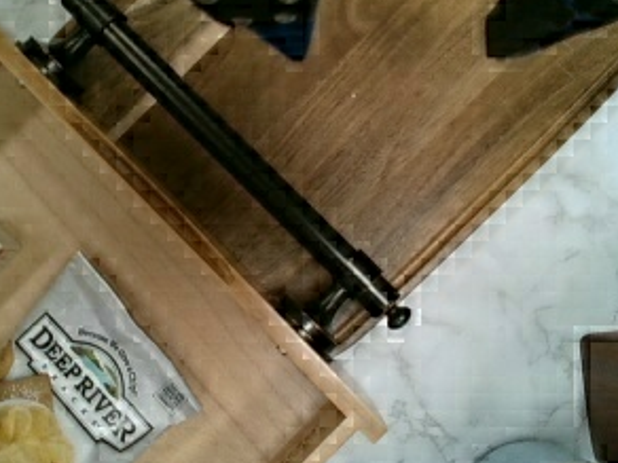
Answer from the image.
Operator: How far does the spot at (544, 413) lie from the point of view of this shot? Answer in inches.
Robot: 18.4
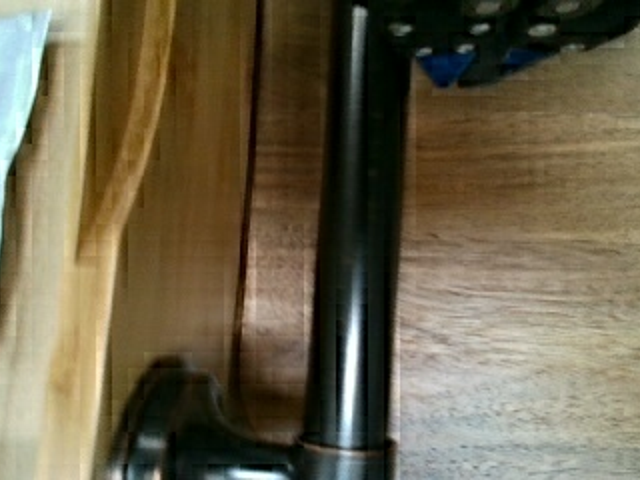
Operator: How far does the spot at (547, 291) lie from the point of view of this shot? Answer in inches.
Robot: 8.3
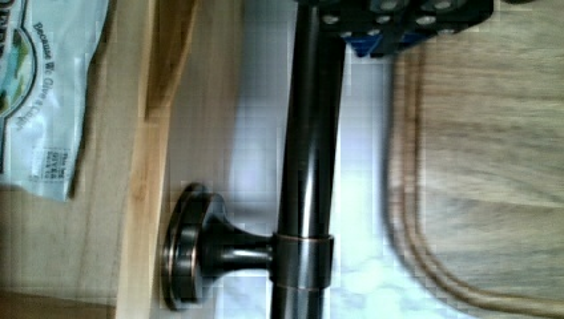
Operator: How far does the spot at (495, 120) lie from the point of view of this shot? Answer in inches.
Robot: 9.2
